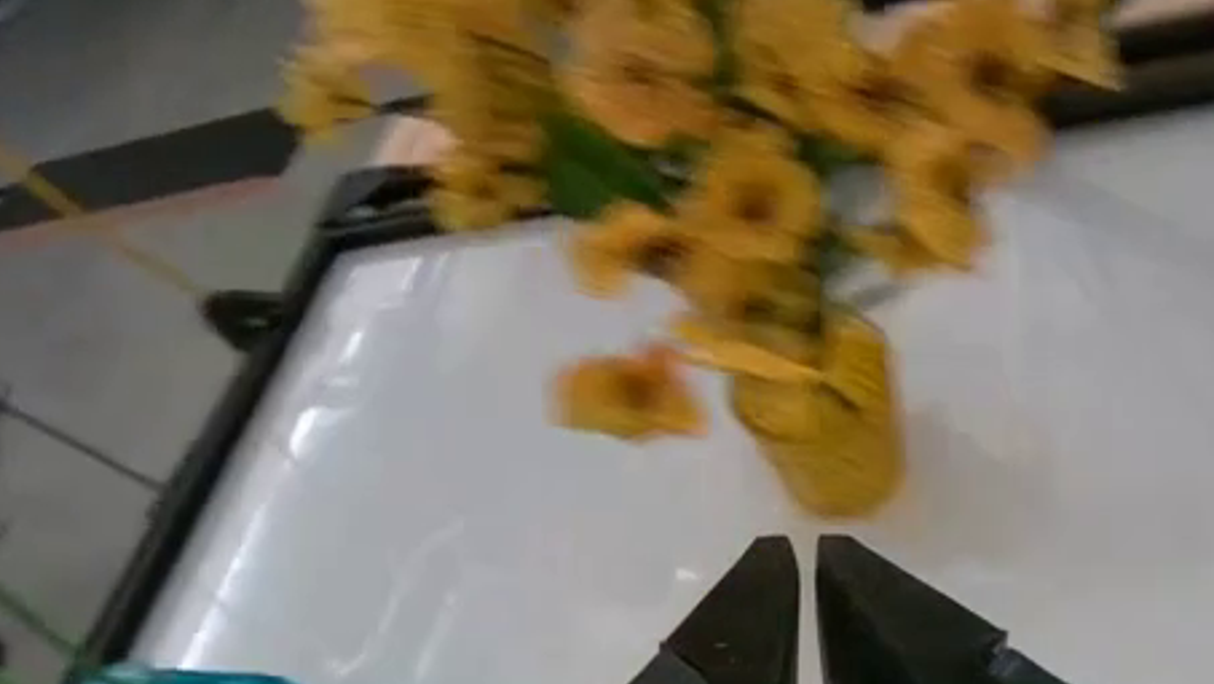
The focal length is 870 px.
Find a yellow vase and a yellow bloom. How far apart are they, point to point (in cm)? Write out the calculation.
Yellow vase: at (824, 427), depth: about 35.8 cm
Yellow bloom: at (625, 401), depth: about 19.1 cm
Difference across the image: about 6.4 cm
Depth difference = 35.8 - 19.1 = 16.7 cm
Total distance = sqrt(difference across the image^2 + depth difference^2) = sqrt(6.4^2 + 16.7^2) = 17.9 cm
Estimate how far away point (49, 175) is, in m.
3.485
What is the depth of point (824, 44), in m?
0.188
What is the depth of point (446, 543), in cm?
48.3
